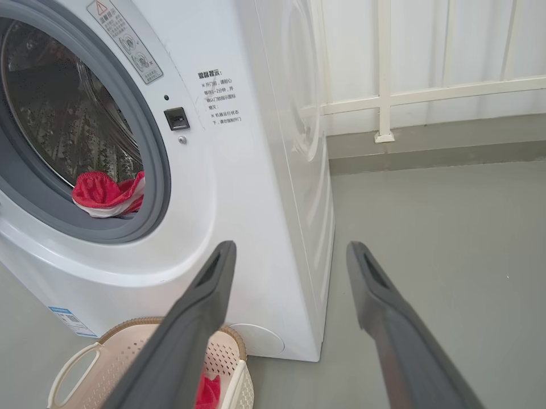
At what distance from the camera does the surface at (157, 343) appear?
6.6cm from the camera.
Give me the range from the camera to the surface at (230, 25).
Maybe 23.1cm.
What's the z-distance of the surface at (405, 151) from the camera?
Its depth is about 103.3cm.
Quick one: depth of the surface at (36, 231)?
Approximately 47.8cm.
